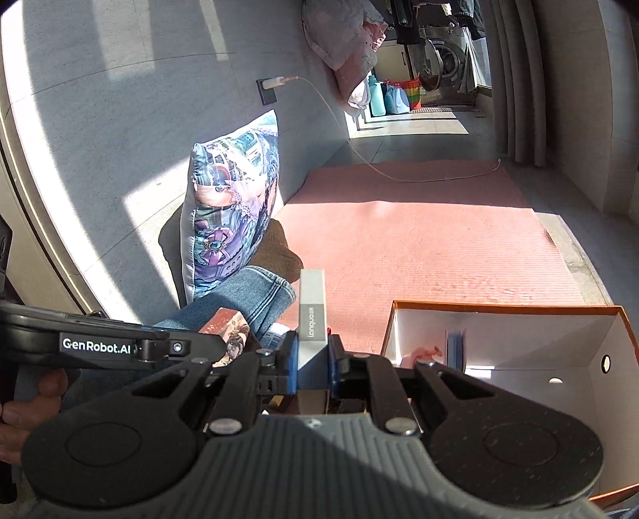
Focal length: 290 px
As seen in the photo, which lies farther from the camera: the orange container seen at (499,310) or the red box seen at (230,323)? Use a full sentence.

Between the orange container seen at (499,310) and the red box seen at (230,323), the object deeper in the scene is the orange container.

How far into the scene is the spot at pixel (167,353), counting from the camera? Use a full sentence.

From the lens, the spot at pixel (167,353) is about 14.0 cm away.

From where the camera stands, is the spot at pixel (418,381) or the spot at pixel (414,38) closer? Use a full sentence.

When the spot at pixel (418,381) and the spot at pixel (414,38) are compared by distance to the camera, the closer is the spot at pixel (418,381).

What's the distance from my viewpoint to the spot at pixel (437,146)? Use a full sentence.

The scene depth at the spot at pixel (437,146) is 122.7 cm.

